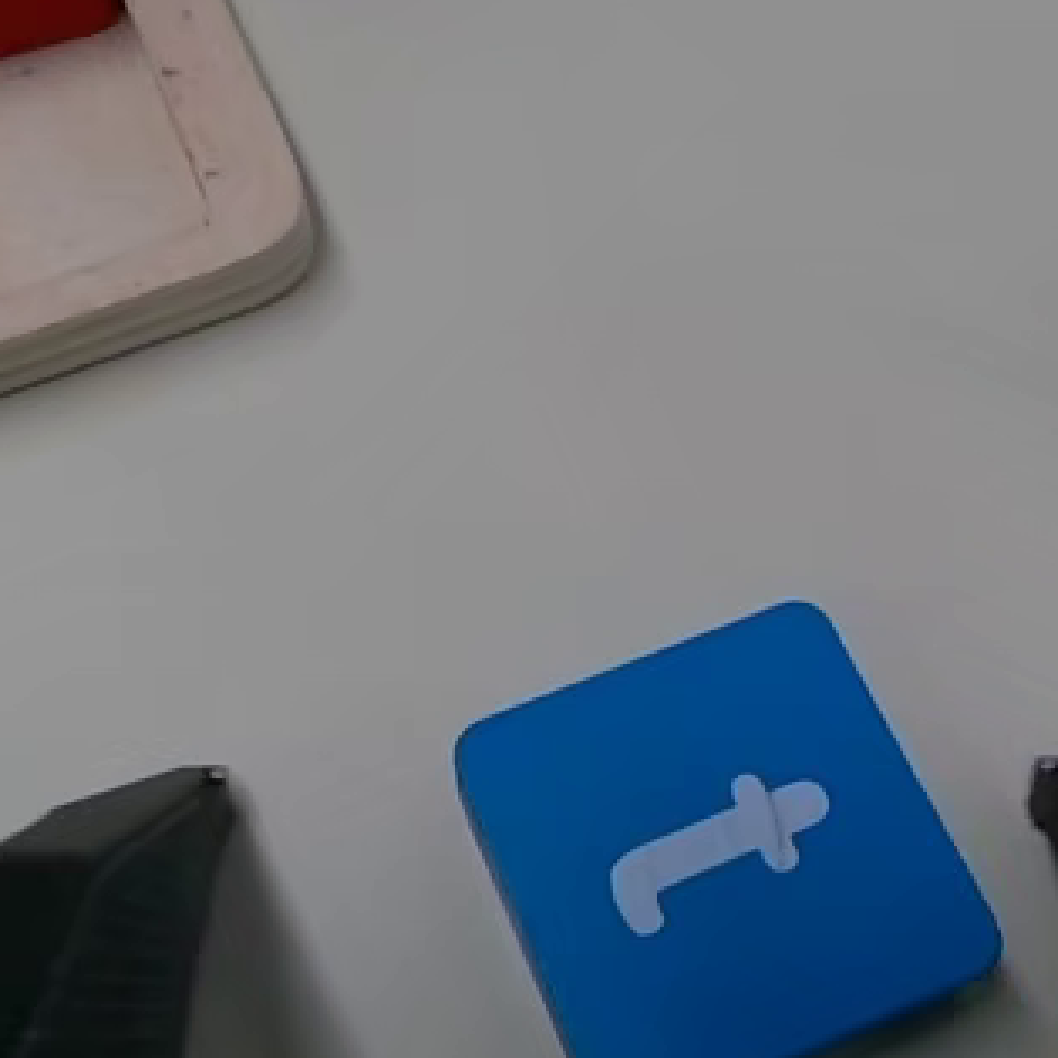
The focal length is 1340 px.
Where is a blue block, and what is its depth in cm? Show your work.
Pixel: (729, 867)
Edge pixels: (630, 660), (812, 1055)
Size in the image = √((812 - 630)² + (1055 - 660)²) = 435 px
Physical size ≈ 3.0 cm
Depth = focal length × physical size / size in the image = 1340 × 3.0 / 435 = 9.2 cm
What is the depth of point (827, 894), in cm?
9.1
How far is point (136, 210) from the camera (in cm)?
12.3
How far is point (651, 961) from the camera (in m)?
0.090
